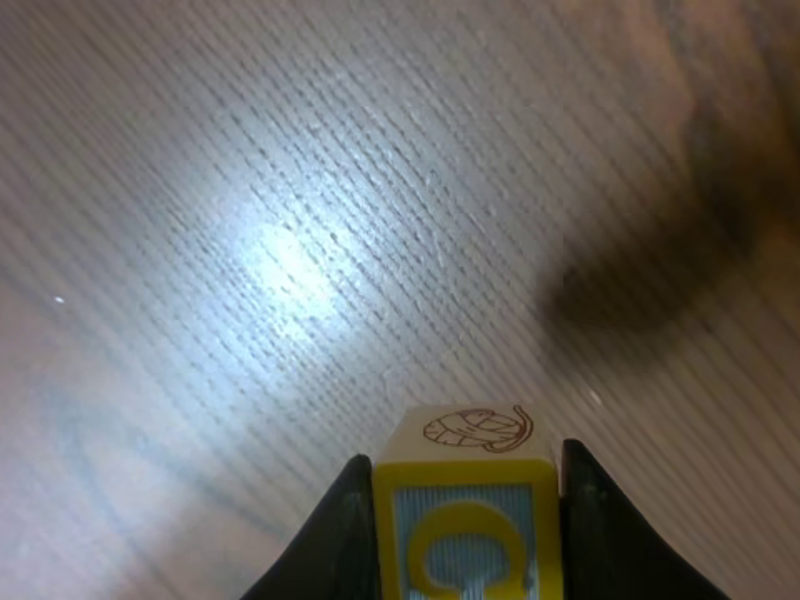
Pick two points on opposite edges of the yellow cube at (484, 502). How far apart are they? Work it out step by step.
Actual size ≈ 2.8 cm
Edges: (375, 502), (557, 502)
Apparent size = 557 − 375 = 182 px
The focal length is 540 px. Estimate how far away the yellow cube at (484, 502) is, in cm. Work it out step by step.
Depth = focal length × actual size / apparent size = 540 × 2.8 / 182 = 8.3 cm
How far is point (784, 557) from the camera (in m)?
0.162
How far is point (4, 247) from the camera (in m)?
0.177
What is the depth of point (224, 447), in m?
0.191
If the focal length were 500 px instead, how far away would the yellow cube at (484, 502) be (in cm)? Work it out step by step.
Depth = focal length × actual size / apparent size = 500 × 2.8 / 182 = 7.7 cm
